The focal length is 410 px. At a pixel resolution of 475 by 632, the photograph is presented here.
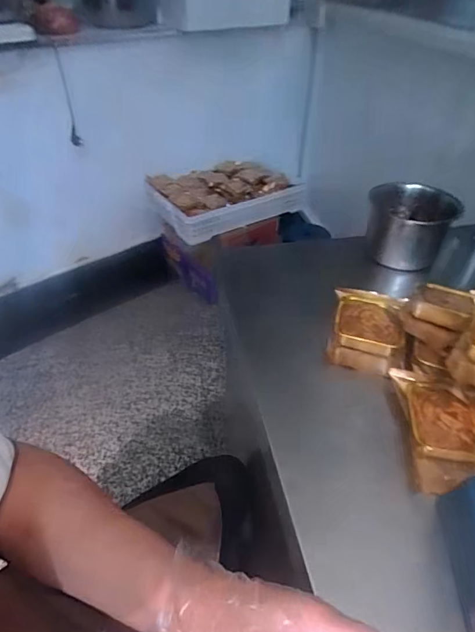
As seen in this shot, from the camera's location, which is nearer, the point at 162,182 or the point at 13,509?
the point at 13,509

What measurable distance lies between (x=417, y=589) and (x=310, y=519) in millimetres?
99

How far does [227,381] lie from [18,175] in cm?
100.7

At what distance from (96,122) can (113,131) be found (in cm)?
7.5

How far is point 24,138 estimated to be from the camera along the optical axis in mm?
1350

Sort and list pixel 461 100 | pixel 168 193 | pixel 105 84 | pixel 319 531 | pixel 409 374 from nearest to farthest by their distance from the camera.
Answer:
pixel 319 531
pixel 409 374
pixel 461 100
pixel 105 84
pixel 168 193

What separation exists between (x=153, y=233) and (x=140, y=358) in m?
0.576

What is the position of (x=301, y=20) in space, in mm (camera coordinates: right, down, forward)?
(288, -1341, 1870)

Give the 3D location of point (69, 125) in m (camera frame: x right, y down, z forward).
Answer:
(-0.561, -0.637, 1.380)

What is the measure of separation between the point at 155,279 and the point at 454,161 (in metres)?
1.253

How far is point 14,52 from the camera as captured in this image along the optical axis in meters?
1.143

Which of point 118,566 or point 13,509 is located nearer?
point 118,566

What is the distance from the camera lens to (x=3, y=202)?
1.368m

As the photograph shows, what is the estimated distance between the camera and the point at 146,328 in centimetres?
169.1

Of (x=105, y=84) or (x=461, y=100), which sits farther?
(x=105, y=84)

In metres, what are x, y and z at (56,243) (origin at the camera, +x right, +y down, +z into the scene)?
(-0.692, -0.279, 1.581)

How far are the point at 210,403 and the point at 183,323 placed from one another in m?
0.446

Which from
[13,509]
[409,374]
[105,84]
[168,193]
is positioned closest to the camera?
[13,509]

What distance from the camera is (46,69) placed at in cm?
121.6

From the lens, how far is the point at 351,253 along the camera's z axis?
5.074 feet

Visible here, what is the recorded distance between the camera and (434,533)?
367 mm

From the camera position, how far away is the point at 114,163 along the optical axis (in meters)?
1.581

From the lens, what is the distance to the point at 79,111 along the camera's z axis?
1364 millimetres
